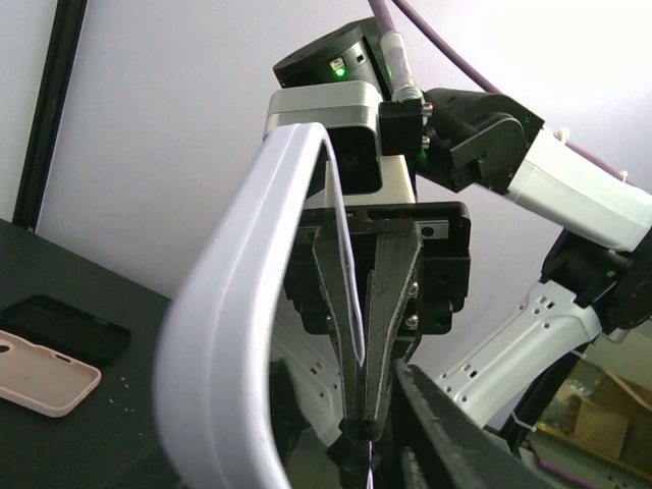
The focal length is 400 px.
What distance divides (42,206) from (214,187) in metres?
0.372

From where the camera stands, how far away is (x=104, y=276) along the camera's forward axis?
2.264 ft

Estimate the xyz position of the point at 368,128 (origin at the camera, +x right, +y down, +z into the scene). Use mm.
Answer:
(14, -41, 138)

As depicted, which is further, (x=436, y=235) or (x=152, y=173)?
(x=152, y=173)

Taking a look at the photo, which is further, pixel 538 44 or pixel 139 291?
pixel 139 291

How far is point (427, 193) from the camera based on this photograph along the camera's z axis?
0.665m

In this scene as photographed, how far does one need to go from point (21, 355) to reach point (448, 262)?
514mm

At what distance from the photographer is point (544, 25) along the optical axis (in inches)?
23.09

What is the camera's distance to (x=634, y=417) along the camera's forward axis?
2.433 m

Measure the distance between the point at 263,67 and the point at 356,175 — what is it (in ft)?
1.943

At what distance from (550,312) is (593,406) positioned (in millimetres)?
2684

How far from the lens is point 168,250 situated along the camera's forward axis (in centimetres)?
76.6

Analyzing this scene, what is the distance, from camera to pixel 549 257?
0.419 metres

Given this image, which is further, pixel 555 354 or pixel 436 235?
pixel 555 354

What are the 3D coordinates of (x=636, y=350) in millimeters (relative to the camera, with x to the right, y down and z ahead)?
(1883, 632, 2409)

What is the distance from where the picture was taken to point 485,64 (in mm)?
610

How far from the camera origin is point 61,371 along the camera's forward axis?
0.467m

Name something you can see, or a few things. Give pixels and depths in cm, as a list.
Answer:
- black case [61,325]: 53.5 cm
- pink case [46,373]: 45.5 cm
